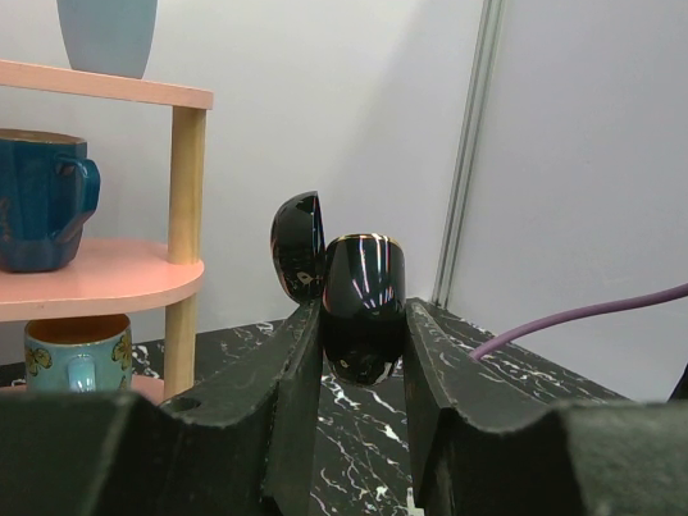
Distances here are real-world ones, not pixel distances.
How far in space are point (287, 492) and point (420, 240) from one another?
98.2cm

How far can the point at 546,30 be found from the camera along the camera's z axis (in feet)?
2.850

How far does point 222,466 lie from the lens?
0.164 feet

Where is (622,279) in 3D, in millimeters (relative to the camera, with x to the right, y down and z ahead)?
(455, 36, 791)

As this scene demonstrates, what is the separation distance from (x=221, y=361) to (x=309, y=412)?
0.639 meters

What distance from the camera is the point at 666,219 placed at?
2.394 feet

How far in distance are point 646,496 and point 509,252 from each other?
98.7cm

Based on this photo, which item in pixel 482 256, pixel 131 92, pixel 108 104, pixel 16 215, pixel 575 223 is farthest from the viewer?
pixel 482 256

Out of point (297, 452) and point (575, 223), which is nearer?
point (297, 452)

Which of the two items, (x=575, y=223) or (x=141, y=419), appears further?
(x=575, y=223)

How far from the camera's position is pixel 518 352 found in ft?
2.799

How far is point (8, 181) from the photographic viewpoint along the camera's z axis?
0.390 m

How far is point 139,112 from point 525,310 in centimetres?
73.8

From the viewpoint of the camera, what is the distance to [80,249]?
0.503 m

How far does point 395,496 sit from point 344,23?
26.72 inches

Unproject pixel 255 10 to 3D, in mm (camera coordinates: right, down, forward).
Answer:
(-124, -348, 702)

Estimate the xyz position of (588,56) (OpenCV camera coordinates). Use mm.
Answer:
(411, -338, 810)

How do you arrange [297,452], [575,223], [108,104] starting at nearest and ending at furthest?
[297,452]
[108,104]
[575,223]

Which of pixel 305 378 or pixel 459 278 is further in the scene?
pixel 459 278

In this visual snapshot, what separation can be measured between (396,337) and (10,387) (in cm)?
62.2

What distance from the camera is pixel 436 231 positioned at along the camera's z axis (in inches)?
41.83

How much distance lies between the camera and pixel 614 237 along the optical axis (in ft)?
2.614

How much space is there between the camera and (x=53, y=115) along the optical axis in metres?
0.603
